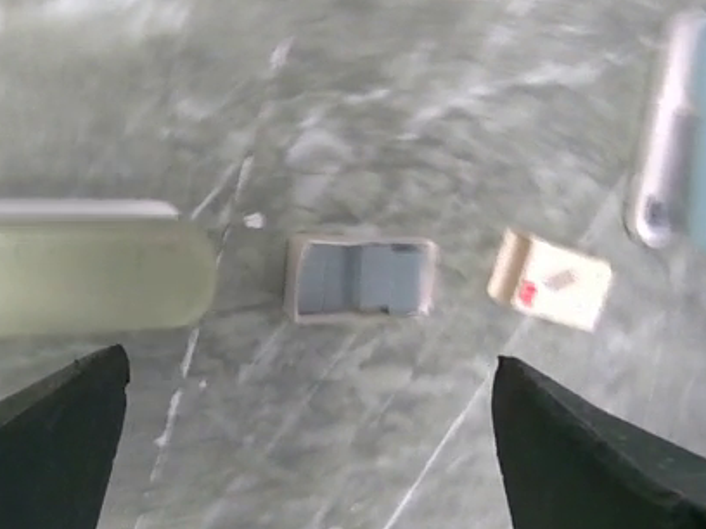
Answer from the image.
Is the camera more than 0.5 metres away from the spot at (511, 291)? no
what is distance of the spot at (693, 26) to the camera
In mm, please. I'd estimate 317 millimetres.
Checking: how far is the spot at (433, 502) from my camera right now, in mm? 314 millimetres, roughly.
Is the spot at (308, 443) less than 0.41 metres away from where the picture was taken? yes
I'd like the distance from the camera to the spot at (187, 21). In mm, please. The depth is 210 millimetres.
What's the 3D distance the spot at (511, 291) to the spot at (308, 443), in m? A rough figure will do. Roughly 0.11 metres in a straight line.
